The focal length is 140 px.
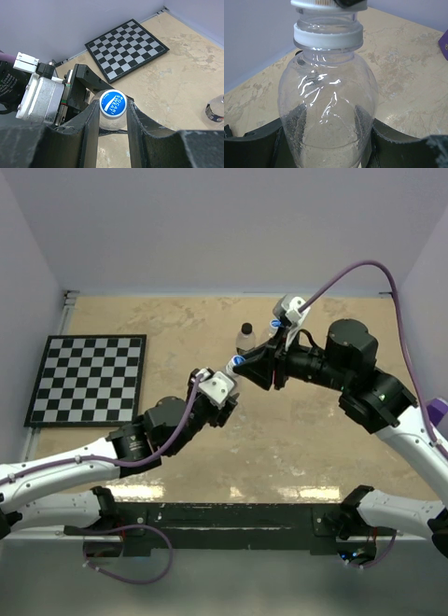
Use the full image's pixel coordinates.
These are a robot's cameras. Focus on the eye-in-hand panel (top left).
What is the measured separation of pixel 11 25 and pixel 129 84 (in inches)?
21.50

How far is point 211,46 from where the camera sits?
597 mm

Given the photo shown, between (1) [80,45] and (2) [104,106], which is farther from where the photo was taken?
(1) [80,45]

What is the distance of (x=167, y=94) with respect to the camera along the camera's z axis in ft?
1.724

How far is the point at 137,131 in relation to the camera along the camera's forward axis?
2.67 inches

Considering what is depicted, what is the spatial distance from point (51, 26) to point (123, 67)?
0.382m

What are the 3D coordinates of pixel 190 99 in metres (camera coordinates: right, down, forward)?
(0.289, 0.058, 0.496)

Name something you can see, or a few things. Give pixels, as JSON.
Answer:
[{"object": "clear bottle", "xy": [216, 110]}]

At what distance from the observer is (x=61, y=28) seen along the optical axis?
0.670 meters

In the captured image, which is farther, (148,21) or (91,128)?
(148,21)

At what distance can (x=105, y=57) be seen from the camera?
0.675 meters

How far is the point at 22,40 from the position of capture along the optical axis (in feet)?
2.062

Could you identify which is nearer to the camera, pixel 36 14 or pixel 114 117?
pixel 114 117

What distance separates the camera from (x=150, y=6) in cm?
80.2

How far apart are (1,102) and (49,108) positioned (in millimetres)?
108

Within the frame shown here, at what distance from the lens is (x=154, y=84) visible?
22.14 inches

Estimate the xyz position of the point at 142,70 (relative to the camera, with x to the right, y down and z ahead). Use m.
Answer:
(0.136, -0.060, 0.611)

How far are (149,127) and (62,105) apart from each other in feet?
0.455
